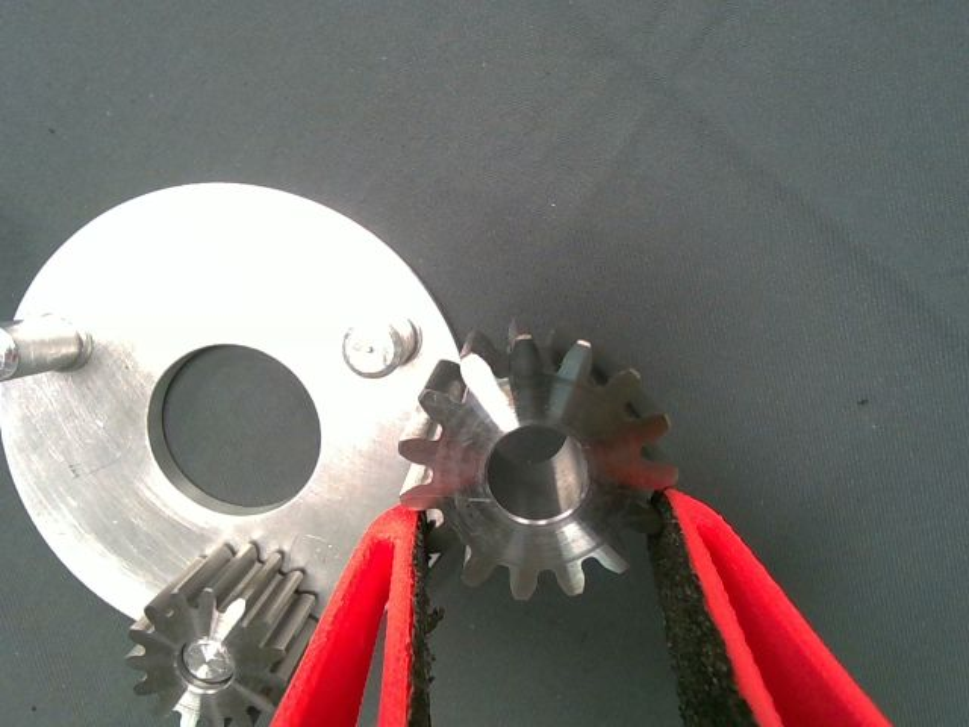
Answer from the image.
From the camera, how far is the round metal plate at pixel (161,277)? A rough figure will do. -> Approx. 158mm
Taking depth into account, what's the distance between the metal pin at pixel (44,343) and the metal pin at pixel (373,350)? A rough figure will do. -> Approx. 87mm
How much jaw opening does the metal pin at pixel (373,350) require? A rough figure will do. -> Approx. 12mm
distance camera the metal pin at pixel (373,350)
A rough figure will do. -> Approx. 136mm
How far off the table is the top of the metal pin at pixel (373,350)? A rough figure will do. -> Approx. 32mm
